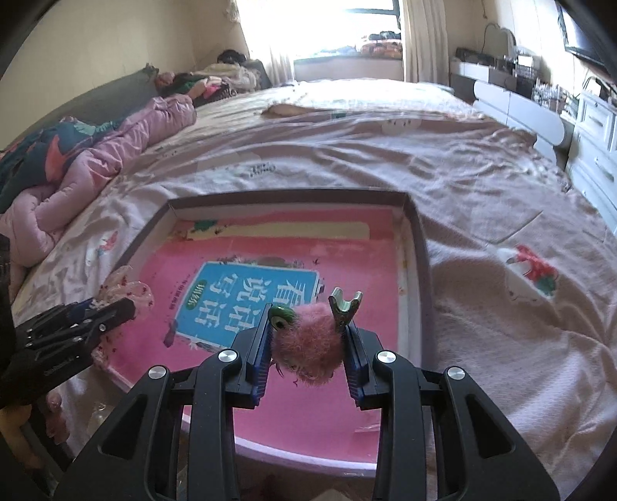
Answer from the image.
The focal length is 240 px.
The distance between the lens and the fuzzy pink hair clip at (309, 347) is 4 inches.
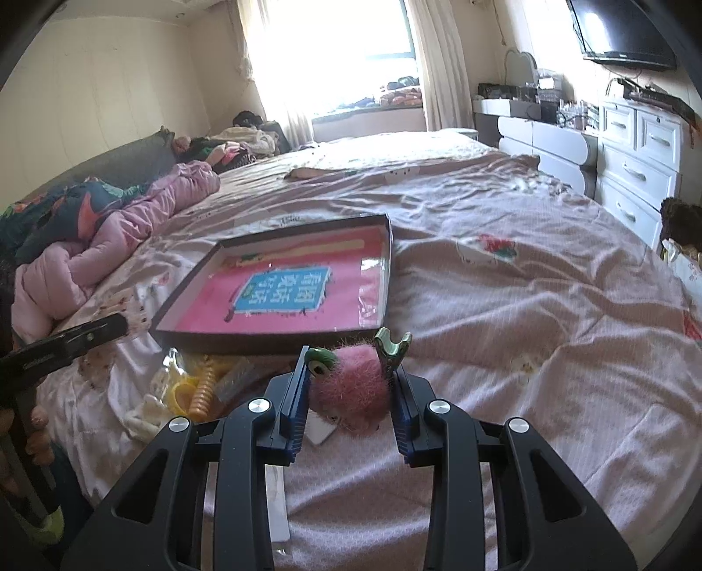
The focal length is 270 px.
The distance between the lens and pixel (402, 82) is 88 inches.
